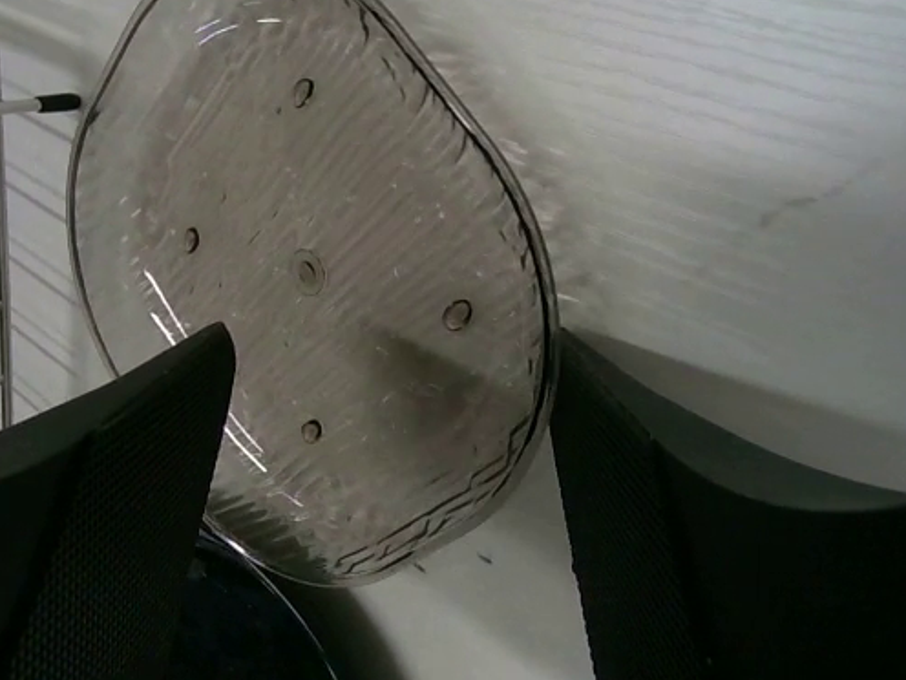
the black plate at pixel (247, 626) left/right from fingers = 0.045 meters to the left.
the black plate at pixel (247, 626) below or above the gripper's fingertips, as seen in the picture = Below.
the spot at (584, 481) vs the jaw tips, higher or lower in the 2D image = Lower.
